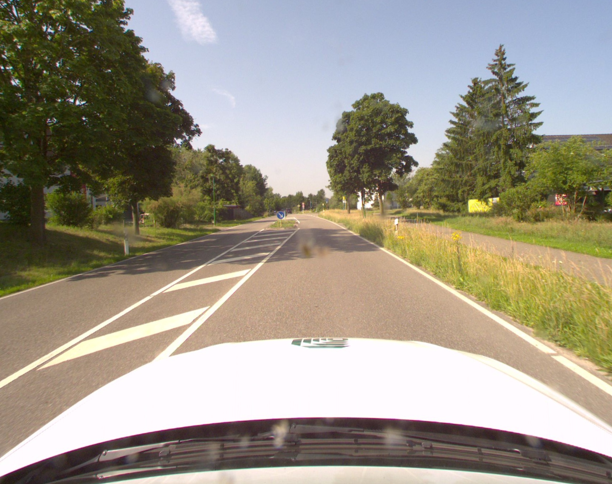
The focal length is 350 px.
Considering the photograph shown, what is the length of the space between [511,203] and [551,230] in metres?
6.05

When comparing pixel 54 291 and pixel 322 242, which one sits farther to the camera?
pixel 322 242

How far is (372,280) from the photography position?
7556mm

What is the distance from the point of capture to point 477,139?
33980 mm

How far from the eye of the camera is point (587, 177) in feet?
53.0

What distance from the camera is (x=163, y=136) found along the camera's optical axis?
16799 mm

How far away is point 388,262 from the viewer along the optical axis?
9901mm

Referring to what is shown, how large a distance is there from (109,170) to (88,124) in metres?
3.88

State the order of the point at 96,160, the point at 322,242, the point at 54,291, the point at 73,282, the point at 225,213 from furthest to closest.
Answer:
the point at 225,213 > the point at 322,242 > the point at 96,160 > the point at 73,282 > the point at 54,291

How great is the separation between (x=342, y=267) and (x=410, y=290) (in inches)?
108

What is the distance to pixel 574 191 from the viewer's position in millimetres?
17979

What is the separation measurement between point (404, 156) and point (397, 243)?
1676 centimetres

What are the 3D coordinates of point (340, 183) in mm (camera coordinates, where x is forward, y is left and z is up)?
(33053, -3446, 5592)

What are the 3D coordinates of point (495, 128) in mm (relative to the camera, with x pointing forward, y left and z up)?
(34160, -19658, 11540)

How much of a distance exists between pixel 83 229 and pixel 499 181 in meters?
37.7

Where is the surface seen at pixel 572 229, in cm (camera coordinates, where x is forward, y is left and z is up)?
(1313, -1035, 48)

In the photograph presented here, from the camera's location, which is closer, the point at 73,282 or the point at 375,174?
the point at 73,282

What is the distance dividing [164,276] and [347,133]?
63.0 feet

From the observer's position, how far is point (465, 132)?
119 feet

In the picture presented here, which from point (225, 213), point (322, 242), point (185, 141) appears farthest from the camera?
point (225, 213)

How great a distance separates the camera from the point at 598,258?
864 centimetres

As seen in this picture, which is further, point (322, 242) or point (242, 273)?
point (322, 242)

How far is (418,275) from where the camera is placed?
25.9 feet
